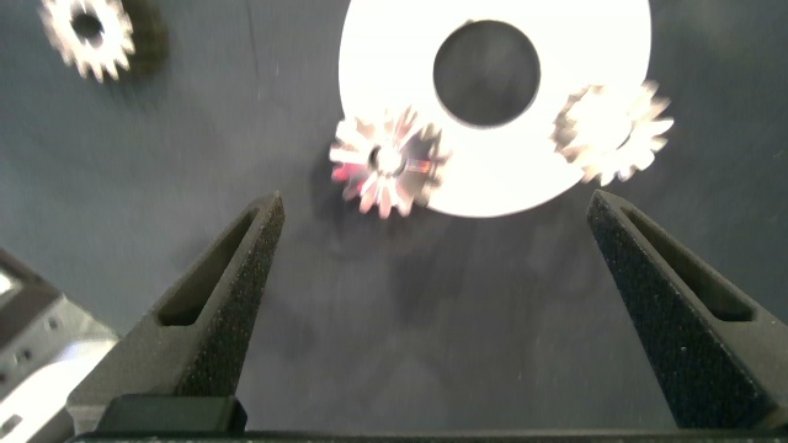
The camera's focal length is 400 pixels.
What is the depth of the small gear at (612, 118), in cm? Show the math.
True size ≈ 3.6 cm
Edge pixels: (610, 85), (616, 175)
Apparent size = sqrt((616 - 610)^2 + (175 - 85)^2) = 90 px
Depth = focal length * true size / apparent size = 400 * 3.6 / 90 = 16.0 cm
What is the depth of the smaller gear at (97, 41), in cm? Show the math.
True size ≈ 3.9 cm
Edge pixels: (51, 41), (133, 41)
Apparent size = 133 - 51 = 82 px
Depth = focal length * true size / apparent size = 400 * 3.9 / 82 = 19.0 cm
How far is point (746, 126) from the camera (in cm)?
18.6
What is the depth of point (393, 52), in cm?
18.3
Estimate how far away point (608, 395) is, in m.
0.254
